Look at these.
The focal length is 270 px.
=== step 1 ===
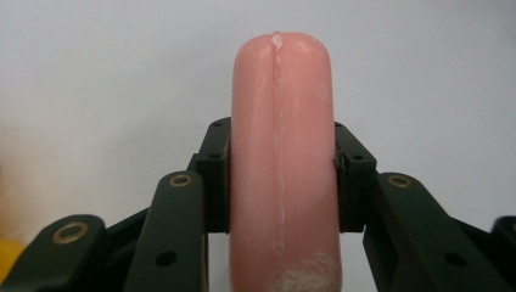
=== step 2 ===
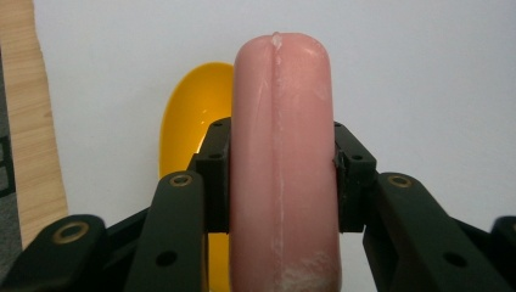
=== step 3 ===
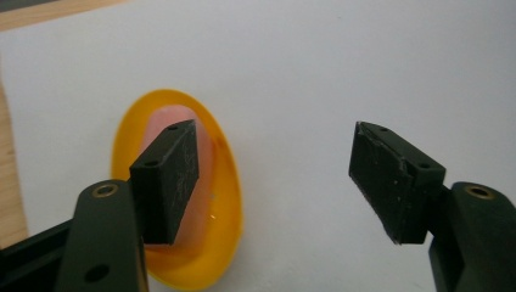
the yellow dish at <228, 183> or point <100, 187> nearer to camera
point <100, 187>
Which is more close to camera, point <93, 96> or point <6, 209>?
point <6, 209>
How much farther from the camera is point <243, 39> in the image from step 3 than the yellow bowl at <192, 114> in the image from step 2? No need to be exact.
130 mm
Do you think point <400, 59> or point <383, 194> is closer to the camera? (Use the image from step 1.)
point <383, 194>
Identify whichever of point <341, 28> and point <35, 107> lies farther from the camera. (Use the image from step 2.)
point <341, 28>
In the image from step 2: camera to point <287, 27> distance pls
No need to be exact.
242 mm
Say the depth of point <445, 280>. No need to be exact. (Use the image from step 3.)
64 mm
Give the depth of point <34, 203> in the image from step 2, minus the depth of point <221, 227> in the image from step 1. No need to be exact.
98 mm
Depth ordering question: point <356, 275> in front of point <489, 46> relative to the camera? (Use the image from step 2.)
yes
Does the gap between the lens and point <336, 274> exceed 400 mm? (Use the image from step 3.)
no
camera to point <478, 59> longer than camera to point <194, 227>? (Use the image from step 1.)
yes
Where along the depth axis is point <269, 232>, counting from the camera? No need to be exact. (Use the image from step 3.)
199 mm
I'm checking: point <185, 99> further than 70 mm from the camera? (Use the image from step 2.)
yes
